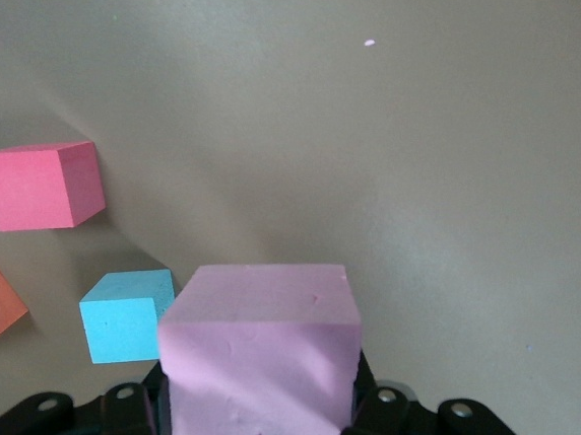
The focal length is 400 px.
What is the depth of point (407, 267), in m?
0.388
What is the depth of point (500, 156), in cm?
36.2
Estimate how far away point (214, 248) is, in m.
0.373
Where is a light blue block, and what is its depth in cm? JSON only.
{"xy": [122, 309], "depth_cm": 32.2}
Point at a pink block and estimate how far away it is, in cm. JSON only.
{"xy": [260, 340], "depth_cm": 11.9}
